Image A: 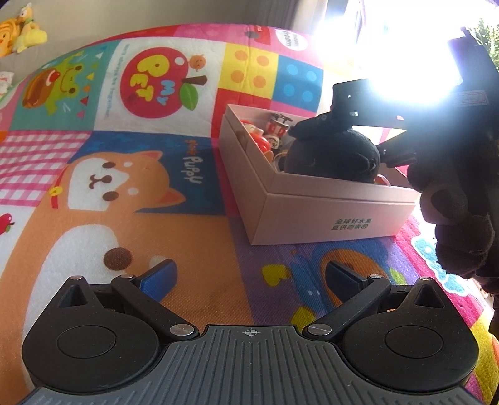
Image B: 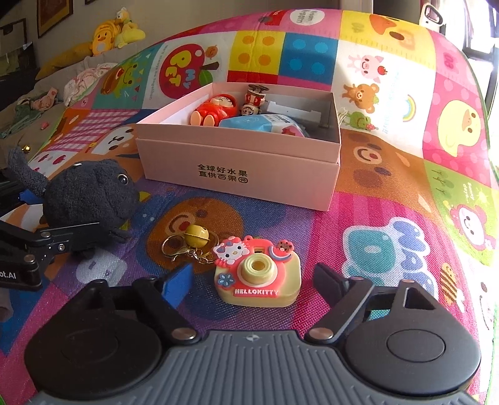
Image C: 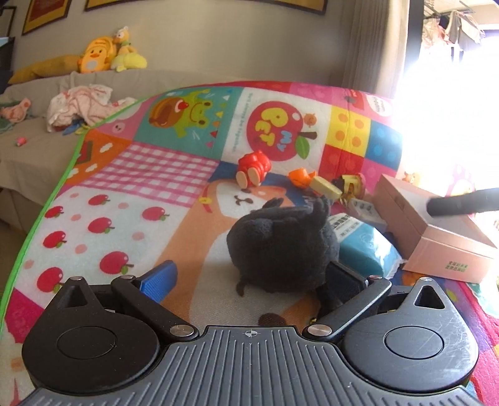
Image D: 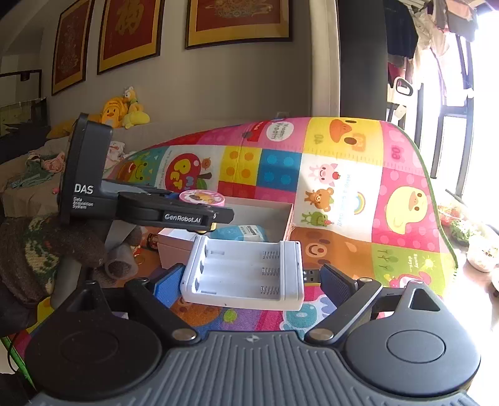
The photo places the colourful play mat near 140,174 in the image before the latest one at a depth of 13.7 inches.
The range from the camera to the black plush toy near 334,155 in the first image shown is 7.0 inches.
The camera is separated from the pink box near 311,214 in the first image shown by 7.2 inches.
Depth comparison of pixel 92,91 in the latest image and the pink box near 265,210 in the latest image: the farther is pixel 92,91 in the latest image.
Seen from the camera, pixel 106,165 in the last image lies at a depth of 41.9 inches.
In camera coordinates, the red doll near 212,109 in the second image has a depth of 11.5 inches.
